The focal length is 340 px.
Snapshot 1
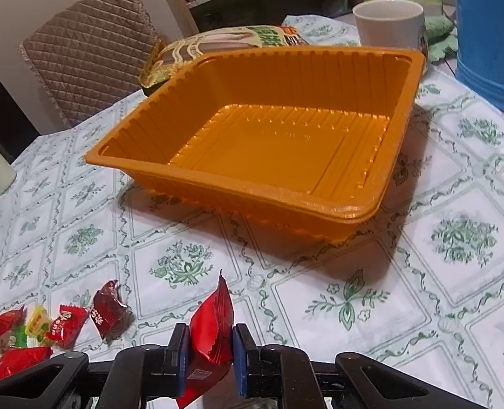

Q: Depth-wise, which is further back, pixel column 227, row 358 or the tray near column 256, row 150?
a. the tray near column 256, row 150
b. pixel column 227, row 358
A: a. the tray near column 256, row 150
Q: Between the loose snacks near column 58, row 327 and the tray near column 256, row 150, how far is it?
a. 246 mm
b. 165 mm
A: a. 246 mm
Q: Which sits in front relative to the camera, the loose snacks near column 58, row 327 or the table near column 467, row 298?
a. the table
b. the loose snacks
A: a. the table
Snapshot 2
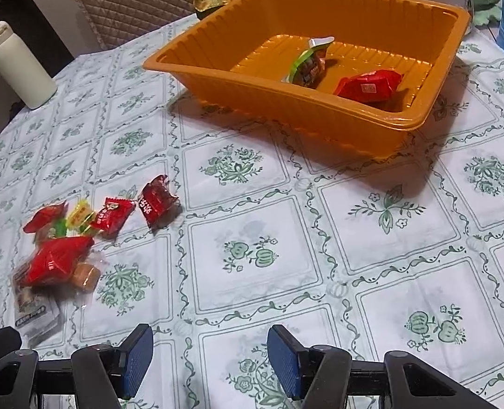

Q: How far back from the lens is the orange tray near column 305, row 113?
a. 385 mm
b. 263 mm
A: b. 263 mm
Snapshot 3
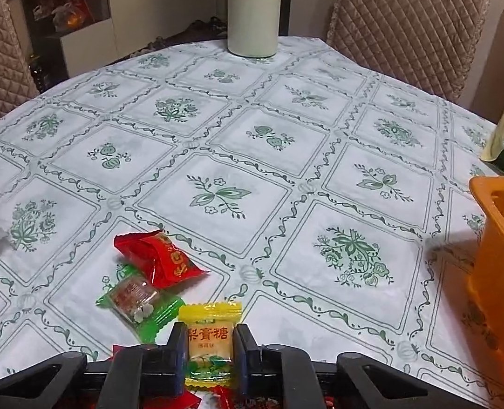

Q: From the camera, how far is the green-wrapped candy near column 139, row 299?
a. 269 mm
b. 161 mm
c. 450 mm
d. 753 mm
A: b. 161 mm
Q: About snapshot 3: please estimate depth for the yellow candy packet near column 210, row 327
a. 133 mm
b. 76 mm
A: a. 133 mm
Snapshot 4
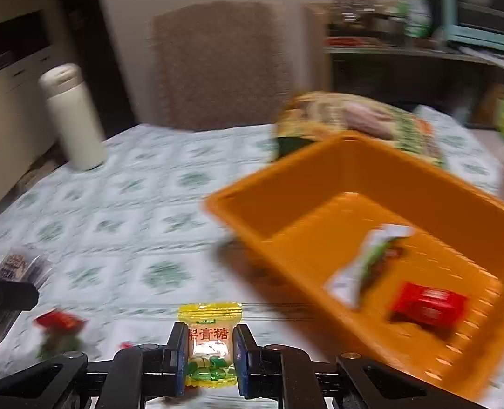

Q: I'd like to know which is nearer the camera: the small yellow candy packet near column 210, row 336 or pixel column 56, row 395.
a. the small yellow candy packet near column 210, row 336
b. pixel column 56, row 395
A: b. pixel column 56, row 395
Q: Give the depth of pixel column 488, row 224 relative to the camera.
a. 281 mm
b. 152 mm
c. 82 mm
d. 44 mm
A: a. 281 mm
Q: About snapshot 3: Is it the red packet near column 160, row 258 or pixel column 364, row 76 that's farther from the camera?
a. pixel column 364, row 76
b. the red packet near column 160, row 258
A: a. pixel column 364, row 76
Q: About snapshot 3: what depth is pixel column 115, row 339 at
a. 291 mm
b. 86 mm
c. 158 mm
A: c. 158 mm
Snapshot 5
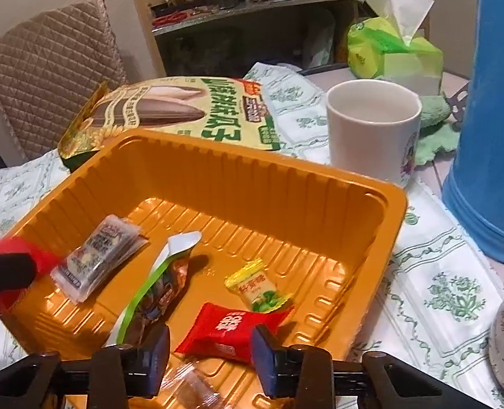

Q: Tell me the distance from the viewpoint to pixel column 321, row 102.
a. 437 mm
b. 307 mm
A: a. 437 mm
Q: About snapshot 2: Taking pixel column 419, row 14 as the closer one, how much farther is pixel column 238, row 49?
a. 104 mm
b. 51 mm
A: a. 104 mm
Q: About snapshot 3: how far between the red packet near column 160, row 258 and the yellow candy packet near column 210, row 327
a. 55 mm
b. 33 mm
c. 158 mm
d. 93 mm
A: a. 55 mm
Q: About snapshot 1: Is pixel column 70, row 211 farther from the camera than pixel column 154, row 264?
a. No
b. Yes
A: b. Yes
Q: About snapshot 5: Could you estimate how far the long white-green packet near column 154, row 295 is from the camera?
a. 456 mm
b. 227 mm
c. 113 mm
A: b. 227 mm
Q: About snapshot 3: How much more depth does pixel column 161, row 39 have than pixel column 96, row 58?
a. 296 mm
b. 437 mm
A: b. 437 mm
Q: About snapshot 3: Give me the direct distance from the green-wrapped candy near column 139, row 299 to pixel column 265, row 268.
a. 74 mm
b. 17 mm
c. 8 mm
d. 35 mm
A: a. 74 mm
